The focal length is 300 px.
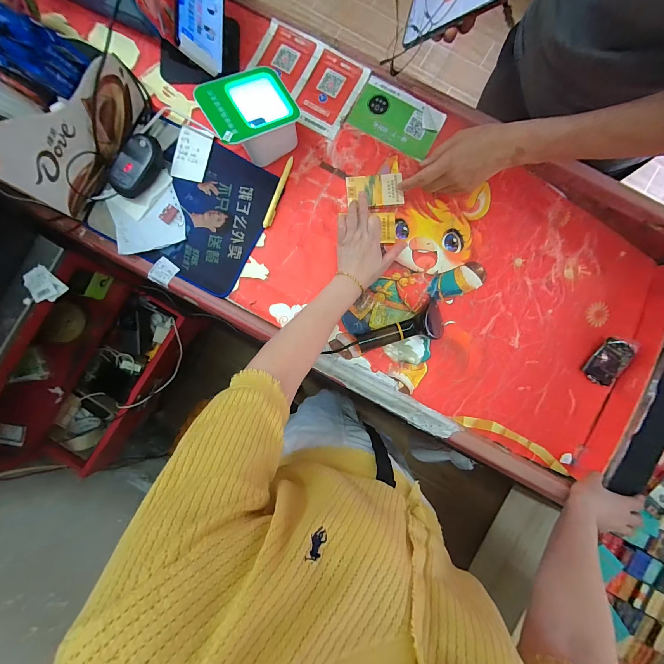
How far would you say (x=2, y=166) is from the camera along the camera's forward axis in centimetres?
40.7

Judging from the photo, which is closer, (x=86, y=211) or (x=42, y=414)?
(x=86, y=211)

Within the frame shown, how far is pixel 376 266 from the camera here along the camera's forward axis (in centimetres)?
49.9

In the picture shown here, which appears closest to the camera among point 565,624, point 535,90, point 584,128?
point 565,624

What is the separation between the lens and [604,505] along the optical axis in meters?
0.496

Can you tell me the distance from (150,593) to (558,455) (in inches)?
28.45

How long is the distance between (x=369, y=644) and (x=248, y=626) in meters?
0.088

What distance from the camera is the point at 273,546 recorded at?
20.9 cm

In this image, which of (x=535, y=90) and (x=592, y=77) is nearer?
(x=592, y=77)

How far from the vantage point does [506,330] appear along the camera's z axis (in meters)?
0.593

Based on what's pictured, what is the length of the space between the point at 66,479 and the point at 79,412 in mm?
179

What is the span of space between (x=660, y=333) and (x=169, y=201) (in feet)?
3.175

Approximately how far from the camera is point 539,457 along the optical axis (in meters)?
0.600

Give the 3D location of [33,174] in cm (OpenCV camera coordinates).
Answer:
(-44.2, -23.2, 44.3)

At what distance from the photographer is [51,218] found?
0.538 meters

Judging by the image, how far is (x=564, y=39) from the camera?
0.396m

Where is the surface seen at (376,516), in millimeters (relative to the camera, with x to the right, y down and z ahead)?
(40, 167, 270)

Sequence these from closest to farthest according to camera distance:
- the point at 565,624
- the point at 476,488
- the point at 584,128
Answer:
1. the point at 565,624
2. the point at 584,128
3. the point at 476,488

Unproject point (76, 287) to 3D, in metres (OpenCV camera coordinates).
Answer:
(-0.592, -0.104, 0.693)

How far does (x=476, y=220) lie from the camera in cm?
57.1

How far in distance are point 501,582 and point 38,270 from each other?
46.74 inches

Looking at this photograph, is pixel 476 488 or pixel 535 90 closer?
pixel 535 90

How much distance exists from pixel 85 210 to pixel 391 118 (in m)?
0.579
